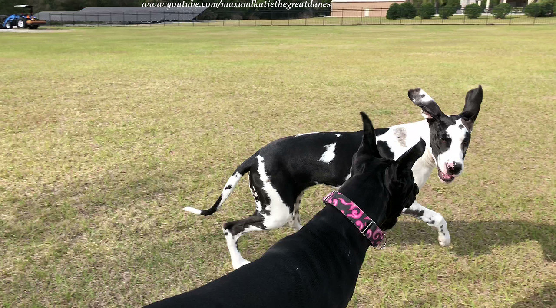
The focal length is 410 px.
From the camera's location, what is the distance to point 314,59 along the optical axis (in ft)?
55.9

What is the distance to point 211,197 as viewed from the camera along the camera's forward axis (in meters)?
4.89

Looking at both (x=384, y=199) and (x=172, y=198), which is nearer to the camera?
(x=384, y=199)

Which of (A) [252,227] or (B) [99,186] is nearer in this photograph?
(A) [252,227]

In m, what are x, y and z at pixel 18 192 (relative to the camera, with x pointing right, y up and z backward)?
(-3.10, -0.46, -4.89)

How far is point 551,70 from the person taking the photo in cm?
1325

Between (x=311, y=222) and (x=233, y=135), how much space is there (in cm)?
507

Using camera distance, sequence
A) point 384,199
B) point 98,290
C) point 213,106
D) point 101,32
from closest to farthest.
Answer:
1. point 384,199
2. point 98,290
3. point 213,106
4. point 101,32

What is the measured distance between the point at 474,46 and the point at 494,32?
40.4ft

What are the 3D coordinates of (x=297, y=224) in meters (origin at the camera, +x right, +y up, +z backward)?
(0.20, -0.72, -4.15)

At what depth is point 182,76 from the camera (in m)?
12.9

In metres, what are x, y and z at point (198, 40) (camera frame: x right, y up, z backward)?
(-5.15, 7.35, -26.59)

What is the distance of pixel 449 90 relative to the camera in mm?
10531

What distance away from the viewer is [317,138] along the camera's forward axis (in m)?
3.60

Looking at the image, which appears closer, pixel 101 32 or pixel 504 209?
pixel 504 209

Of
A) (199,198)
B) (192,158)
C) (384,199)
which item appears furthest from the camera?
(192,158)

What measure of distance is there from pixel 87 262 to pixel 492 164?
17.6 feet

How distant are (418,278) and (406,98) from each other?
704 cm

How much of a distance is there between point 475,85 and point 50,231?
35.0ft

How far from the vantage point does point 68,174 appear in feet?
17.8

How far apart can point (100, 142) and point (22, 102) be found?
423cm

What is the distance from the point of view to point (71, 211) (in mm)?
4473

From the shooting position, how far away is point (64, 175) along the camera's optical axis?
5.42 m
